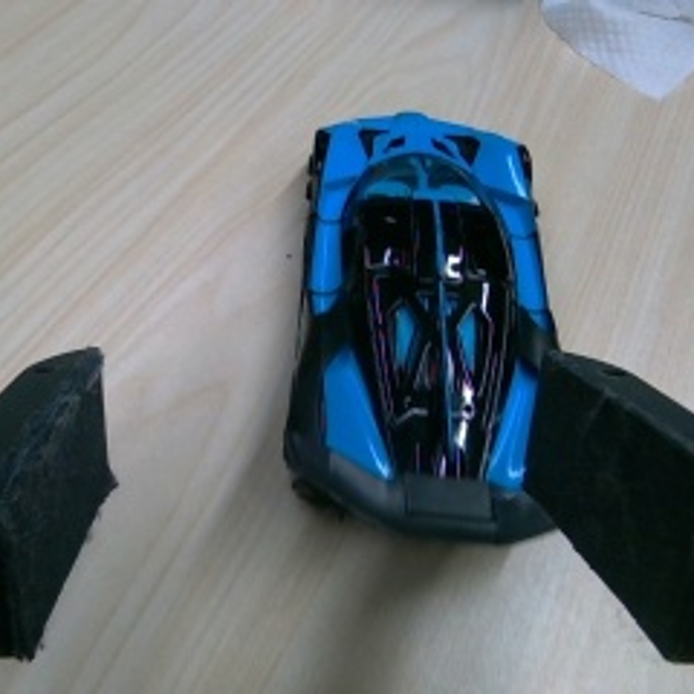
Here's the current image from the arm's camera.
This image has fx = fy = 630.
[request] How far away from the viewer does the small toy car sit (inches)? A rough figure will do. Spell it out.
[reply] Six inches.
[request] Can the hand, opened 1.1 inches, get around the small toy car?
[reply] No.
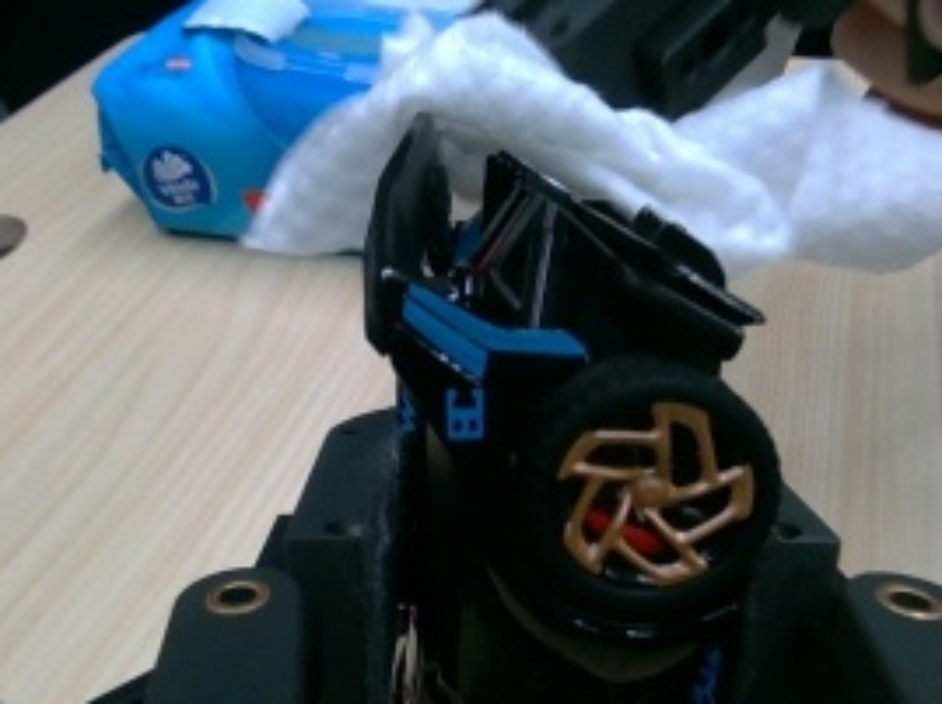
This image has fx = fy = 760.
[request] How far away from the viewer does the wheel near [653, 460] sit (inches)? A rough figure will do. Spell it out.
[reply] Three inches.
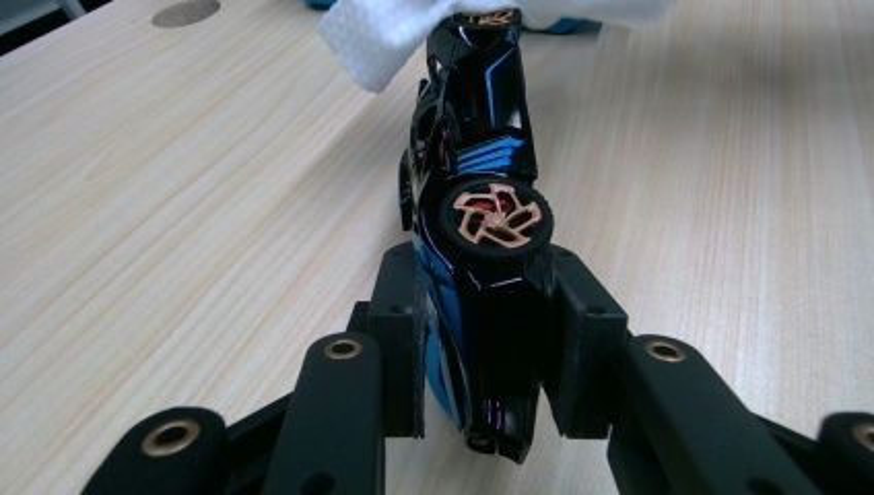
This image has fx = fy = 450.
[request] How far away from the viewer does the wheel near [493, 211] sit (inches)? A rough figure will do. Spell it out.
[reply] Three inches.
